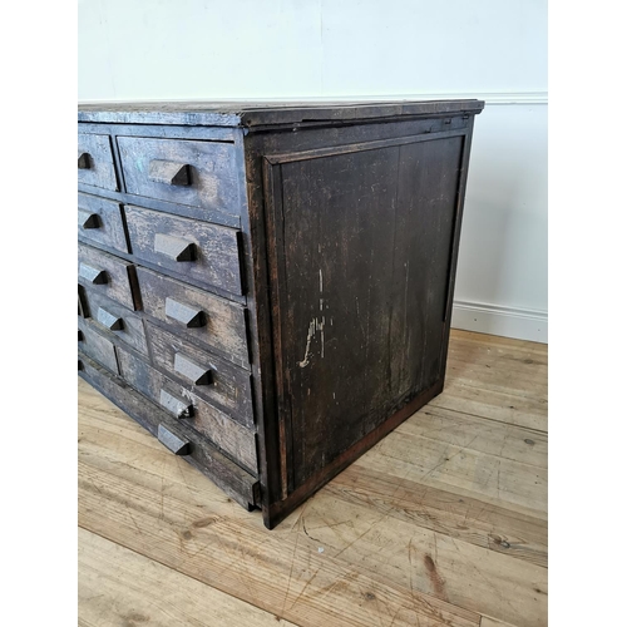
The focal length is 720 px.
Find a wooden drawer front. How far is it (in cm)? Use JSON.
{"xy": [174, 435], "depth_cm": 168.8}
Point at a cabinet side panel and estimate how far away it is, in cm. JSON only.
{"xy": [361, 289], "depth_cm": 156.8}
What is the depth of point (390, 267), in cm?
163.0
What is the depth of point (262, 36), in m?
2.320
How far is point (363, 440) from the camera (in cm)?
172.3
